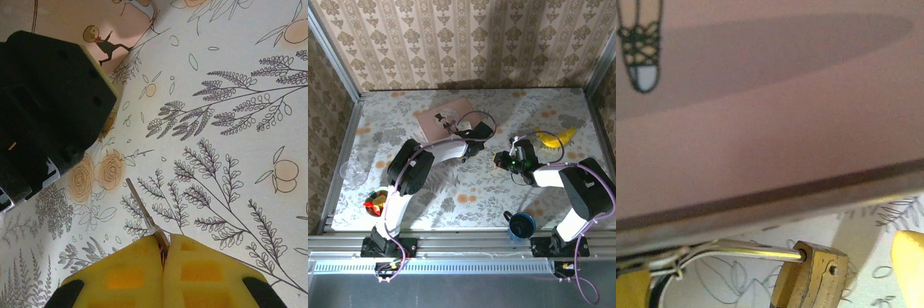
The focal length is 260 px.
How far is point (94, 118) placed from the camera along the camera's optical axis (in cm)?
12.5

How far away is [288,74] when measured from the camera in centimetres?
10.8

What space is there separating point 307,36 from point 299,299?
0.105m

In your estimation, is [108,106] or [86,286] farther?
[108,106]

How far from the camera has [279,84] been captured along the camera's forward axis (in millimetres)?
110

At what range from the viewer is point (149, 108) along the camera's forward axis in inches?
6.62

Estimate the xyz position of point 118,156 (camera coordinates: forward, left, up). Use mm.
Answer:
(184, 25, -2)

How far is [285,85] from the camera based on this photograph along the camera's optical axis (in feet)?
0.355

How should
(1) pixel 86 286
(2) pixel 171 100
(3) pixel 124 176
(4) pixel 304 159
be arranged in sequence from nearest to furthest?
(1) pixel 86 286
(4) pixel 304 159
(2) pixel 171 100
(3) pixel 124 176

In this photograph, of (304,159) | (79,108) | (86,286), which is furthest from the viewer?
(79,108)

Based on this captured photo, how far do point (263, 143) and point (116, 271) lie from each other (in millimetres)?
81

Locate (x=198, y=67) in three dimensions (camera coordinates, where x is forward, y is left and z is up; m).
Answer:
(0.144, -0.025, 0.049)

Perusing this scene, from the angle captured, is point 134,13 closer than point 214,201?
No

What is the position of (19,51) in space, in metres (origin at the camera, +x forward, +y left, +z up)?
(0.112, 0.059, 0.045)

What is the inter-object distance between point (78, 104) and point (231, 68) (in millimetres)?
78

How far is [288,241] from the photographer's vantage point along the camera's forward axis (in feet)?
0.325

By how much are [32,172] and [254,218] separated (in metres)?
0.102

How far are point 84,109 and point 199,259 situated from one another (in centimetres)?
8.5

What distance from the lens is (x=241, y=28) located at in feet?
0.419

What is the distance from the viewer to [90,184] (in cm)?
20.4

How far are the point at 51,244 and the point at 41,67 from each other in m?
0.178

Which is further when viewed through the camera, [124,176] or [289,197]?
[124,176]

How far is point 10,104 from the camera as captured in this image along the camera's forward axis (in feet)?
0.352
